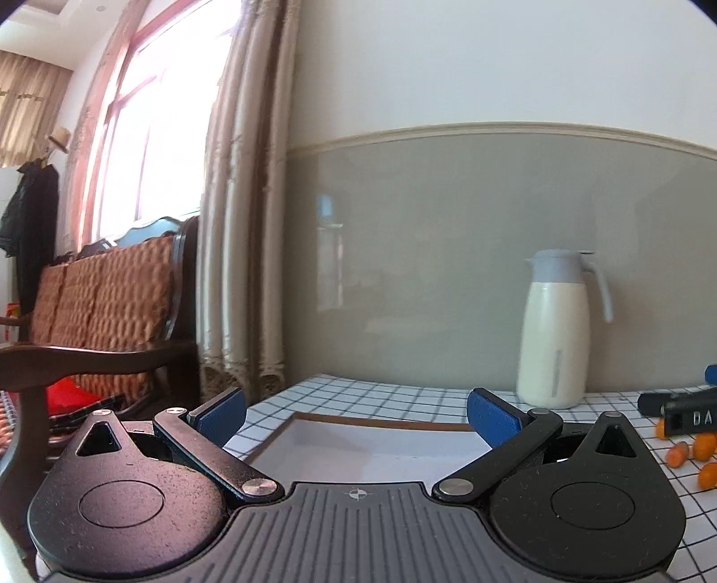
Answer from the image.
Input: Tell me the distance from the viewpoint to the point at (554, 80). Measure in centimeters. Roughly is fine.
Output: About 55 cm
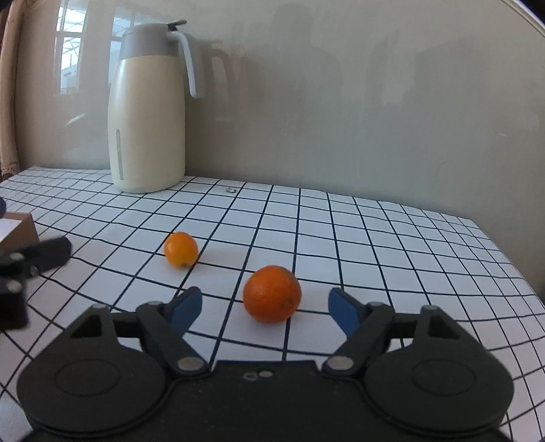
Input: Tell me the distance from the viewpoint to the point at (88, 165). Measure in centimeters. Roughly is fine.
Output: About 48 cm
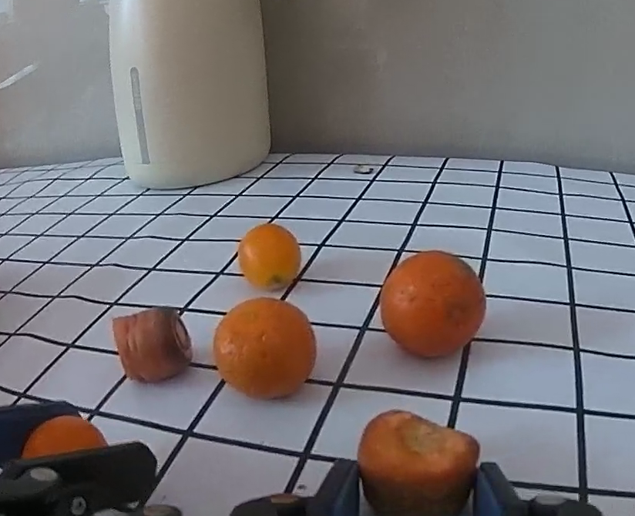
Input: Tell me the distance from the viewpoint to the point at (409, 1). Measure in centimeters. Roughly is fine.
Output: About 46 cm
